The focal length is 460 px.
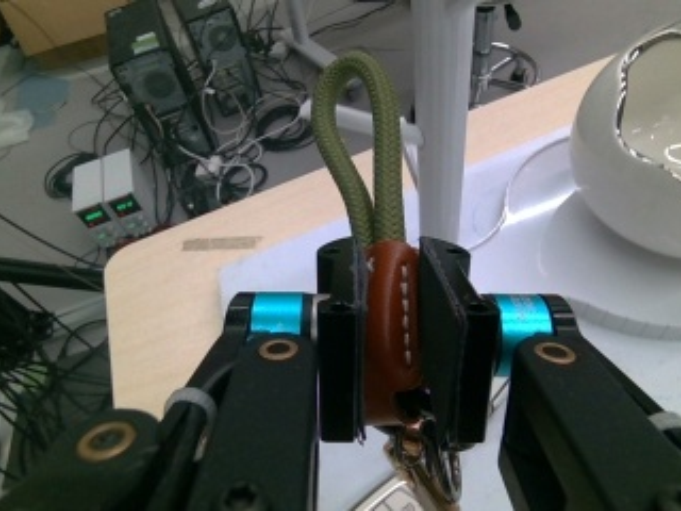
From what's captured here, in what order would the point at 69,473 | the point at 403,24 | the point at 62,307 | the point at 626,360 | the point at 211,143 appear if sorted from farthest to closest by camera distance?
the point at 403,24 → the point at 211,143 → the point at 62,307 → the point at 626,360 → the point at 69,473

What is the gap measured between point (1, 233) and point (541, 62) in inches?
70.22

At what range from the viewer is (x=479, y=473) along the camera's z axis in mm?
229

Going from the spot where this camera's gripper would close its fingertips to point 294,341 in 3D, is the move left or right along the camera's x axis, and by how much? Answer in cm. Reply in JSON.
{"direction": "left", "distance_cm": 1.8}

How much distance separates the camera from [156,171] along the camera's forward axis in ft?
4.715

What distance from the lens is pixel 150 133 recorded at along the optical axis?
1.360 m

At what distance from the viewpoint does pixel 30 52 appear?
6.498 feet

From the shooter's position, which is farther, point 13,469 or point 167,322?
point 13,469

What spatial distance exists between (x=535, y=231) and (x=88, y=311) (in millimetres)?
1125

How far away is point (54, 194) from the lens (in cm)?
149.1

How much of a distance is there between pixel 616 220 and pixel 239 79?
1459mm

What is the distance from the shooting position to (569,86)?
0.435 m

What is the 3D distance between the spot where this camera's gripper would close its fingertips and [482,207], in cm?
23.4

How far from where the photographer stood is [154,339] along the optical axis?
0.333 m

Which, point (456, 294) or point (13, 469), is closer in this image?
point (456, 294)

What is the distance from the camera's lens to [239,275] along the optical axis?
33.2cm

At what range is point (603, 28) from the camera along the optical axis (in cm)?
155.2

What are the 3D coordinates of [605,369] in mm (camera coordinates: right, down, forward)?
(39, 17, 67)

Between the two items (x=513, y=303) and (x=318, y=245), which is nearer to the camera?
(x=513, y=303)

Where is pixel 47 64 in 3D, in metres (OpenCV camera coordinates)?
(-1.279, -0.834, 2.018)

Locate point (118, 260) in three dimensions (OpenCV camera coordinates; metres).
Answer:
(-0.186, 0.004, 0.388)

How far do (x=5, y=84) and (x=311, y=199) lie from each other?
2.294 metres

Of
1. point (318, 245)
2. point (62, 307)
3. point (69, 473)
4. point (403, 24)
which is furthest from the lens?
point (403, 24)

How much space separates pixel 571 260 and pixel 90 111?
6.368 feet

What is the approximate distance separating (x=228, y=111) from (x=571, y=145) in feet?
4.735

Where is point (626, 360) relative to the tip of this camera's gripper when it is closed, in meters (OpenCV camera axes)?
(0.147, 0.051, 0.138)

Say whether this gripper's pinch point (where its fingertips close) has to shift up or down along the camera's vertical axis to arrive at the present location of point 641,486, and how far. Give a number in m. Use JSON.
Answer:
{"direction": "down", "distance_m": 0.017}
